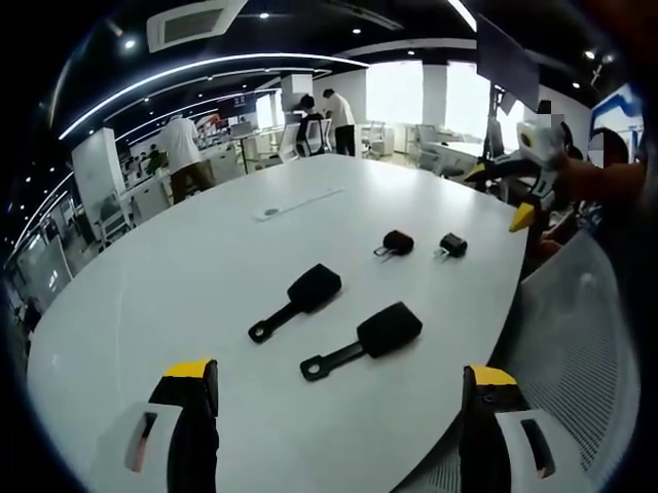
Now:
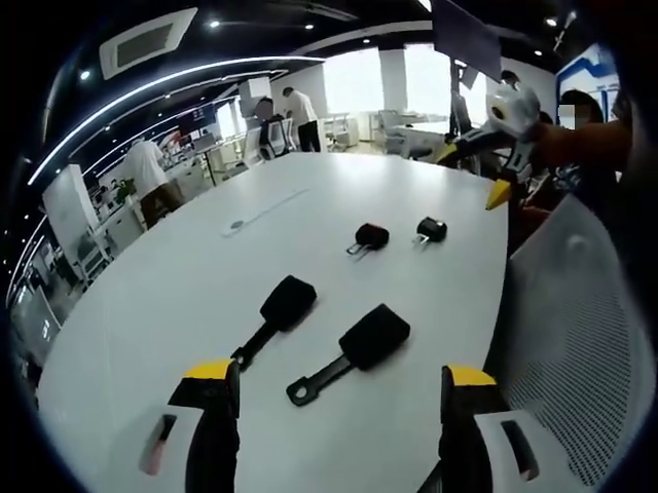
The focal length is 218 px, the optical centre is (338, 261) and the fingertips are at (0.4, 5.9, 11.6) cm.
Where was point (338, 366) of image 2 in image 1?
[352, 350]
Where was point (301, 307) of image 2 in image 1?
[326, 294]
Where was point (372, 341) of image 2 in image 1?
[387, 333]
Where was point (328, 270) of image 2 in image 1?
[355, 266]
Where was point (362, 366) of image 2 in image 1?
[373, 353]
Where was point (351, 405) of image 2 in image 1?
[360, 386]
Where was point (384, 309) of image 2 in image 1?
[401, 306]
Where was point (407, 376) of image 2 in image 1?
[416, 367]
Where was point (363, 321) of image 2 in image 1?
[381, 314]
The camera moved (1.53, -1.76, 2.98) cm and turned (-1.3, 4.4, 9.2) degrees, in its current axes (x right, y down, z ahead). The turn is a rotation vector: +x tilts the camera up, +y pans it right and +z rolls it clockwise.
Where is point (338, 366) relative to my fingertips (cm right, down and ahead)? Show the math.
In image 1: (352, 350)
Lens distortion: too large to triangulate
Estimated depth ≈ 22.5 cm
Right of the camera ≈ 0.1 cm
Down from the camera ≈ 11.8 cm
Offset = (right, down, depth) - fingertips = (0.1, 11.8, 22.5) - (0.4, 5.9, 11.6) = (-0.3, 5.9, 10.9) cm
Would closing now pinch that exact spot? no
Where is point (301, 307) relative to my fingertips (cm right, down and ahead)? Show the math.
In image 1: (326, 294)
Lens distortion: too large to triangulate
Estimated depth ≈ 29.0 cm
Right of the camera ≈ -5.0 cm
Down from the camera ≈ 6.3 cm
Offset = (right, down, depth) - fingertips = (-5.0, 6.3, 29.0) - (0.4, 5.9, 11.6) = (-5.4, 0.4, 17.4) cm
Would closing now pinch that exact spot? no
